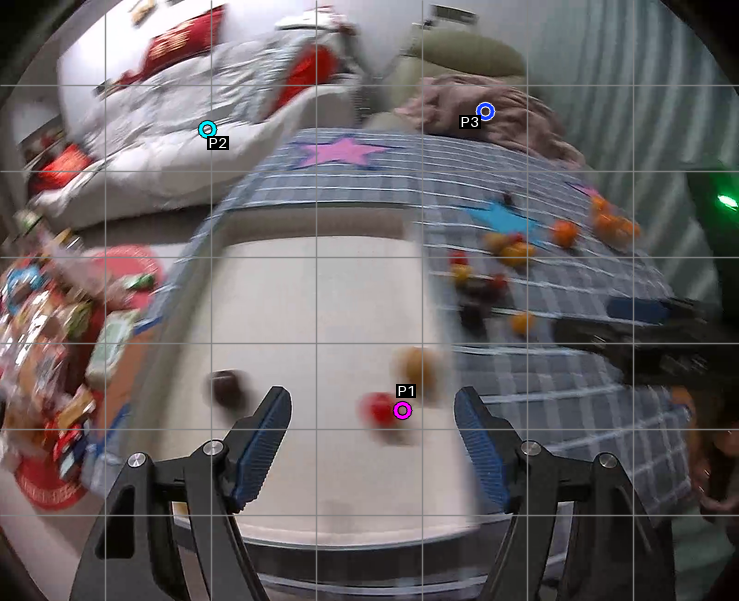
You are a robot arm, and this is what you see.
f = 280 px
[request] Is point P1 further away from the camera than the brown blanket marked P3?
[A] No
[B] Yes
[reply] A
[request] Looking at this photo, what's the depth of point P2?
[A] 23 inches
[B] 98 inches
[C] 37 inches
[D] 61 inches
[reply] C
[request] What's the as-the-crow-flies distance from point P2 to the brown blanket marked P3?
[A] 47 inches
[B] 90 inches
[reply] A
